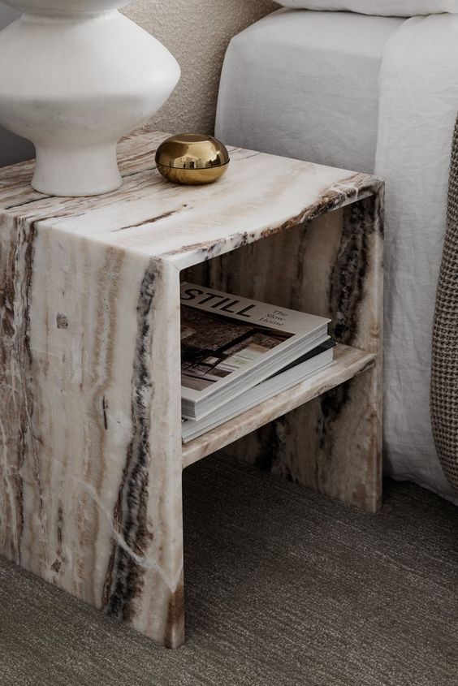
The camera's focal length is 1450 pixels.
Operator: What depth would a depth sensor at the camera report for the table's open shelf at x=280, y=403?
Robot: It's about 6.1 ft away.
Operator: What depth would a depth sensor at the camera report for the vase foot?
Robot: It's about 5.9 ft away.
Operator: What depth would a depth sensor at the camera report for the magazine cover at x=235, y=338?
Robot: It's about 6.3 ft away.
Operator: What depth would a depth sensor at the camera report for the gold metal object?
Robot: It's about 6.0 ft away.
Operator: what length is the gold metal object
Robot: 0.3 ft or so.
